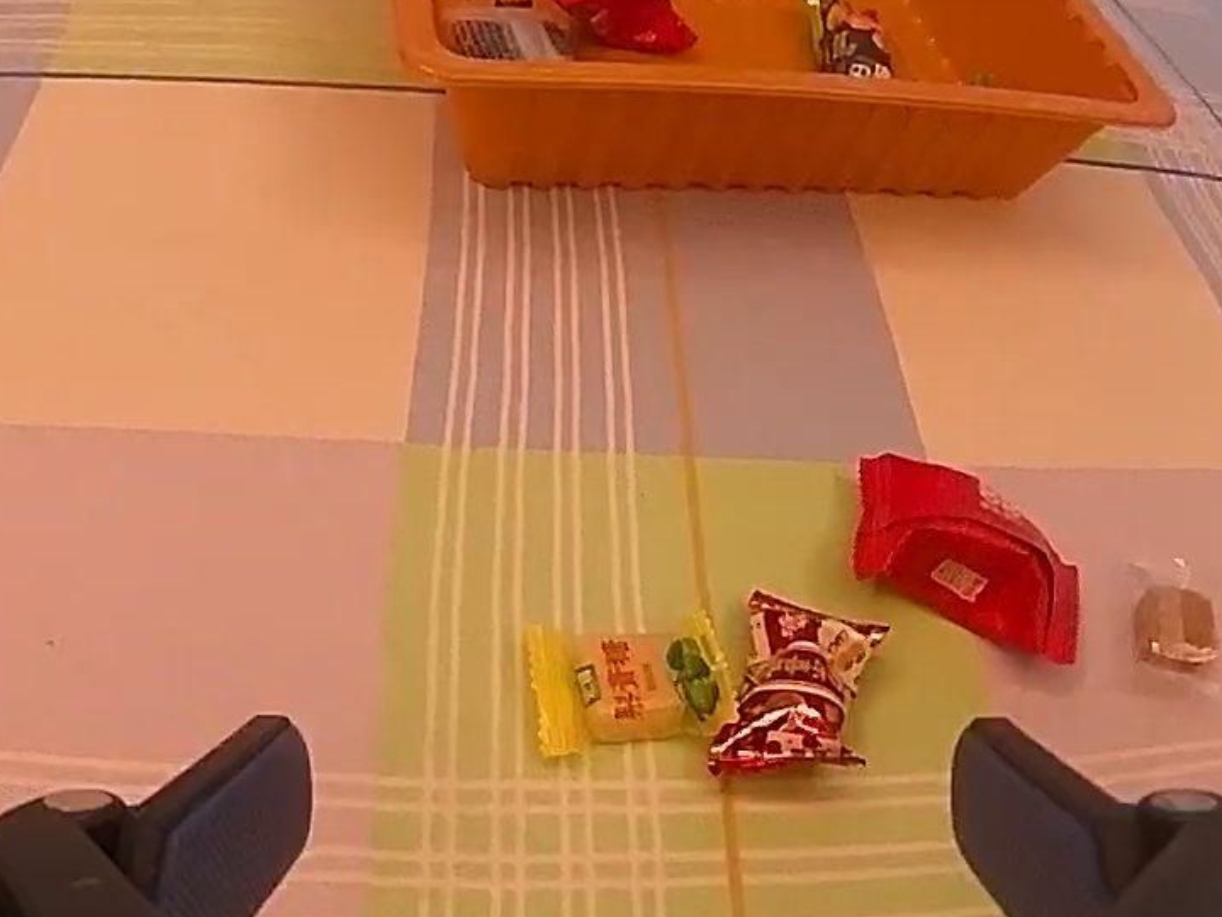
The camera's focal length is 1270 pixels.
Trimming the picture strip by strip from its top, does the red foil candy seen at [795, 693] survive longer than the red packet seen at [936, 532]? yes
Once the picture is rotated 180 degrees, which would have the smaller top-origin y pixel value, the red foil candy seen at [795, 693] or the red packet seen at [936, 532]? the red foil candy
